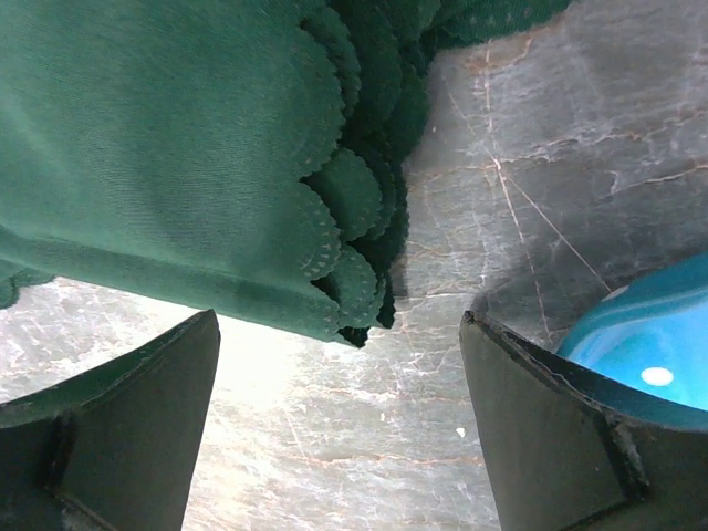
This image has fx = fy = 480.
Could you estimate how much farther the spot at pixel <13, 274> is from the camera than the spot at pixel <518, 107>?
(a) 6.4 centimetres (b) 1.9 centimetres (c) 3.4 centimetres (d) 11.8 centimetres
(d)

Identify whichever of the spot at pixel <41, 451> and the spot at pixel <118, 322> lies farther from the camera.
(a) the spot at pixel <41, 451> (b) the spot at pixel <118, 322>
(b)

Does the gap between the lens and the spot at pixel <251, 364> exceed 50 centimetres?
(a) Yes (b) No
(b)

